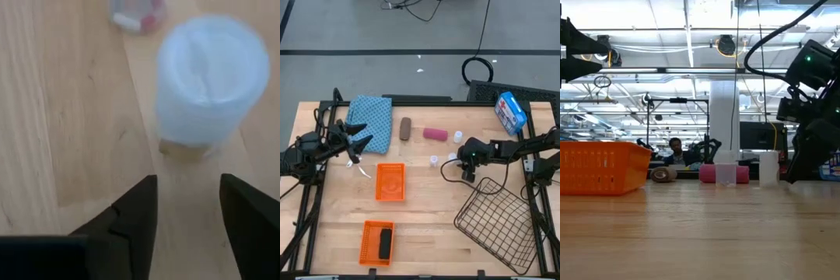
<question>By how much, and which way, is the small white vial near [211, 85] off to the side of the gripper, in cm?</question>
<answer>My estimate is 0.3 cm to the right.</answer>
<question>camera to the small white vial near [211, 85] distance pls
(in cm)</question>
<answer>Looks like 7.2 cm.</answer>
